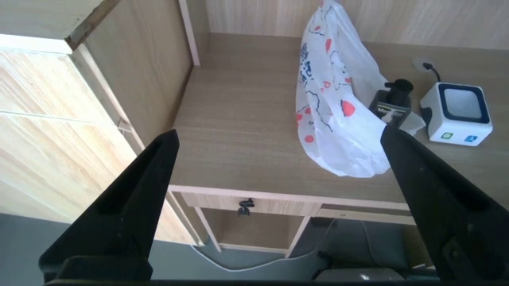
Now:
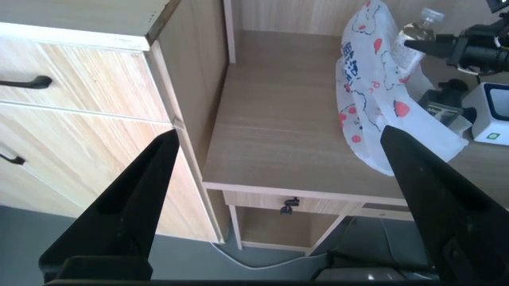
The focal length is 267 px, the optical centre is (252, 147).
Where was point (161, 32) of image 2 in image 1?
[89, 35]
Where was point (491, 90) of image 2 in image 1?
[445, 91]
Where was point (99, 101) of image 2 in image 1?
[41, 104]
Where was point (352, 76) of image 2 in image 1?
[307, 77]
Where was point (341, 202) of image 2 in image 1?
[298, 203]
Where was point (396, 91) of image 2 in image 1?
[342, 91]
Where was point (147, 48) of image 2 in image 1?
[70, 52]
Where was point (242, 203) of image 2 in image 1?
[204, 205]
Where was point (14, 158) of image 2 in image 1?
out of view
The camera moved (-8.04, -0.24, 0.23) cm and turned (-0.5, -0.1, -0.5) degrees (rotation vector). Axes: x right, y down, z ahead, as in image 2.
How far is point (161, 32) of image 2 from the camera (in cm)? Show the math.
Match in image 1: (89, 35)
Lens distortion: small
Corrected for the turn = (89, 35) rotated by (0.5, 0.1, 0.5) degrees = (90, 31)
Disparity in x = 90 - 161 = -71 px
Pixels from centre = 90 - 252 = -162 px
Depth = (focal length * move right - pixels from centre * move ahead) / disparity = (267 * (-8.04) - (-162) * 0.23) / (-71) = (-2146.68 - (-37.26)) / (-71) = -2109.42 / (-71) = 29.7 cm
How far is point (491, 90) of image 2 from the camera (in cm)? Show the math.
Match in image 1: (445, 91)
Lens distortion: small
Corrected for the turn = (445, 91) rotated by (0.5, 0.1, 0.5) degrees = (447, 90)
Disparity in x = 447 - 491 = -44 px
Pixels from centre = 447 - 252 = 195 px
Depth = (focal length * move right - pixels from centre * move ahead) / disparity = (267 * (-8.04) - 195 * 0.23) / (-44) = (-2146.68 - 44.85) / (-44) = -2191.53 / (-44) = 49.8 cm
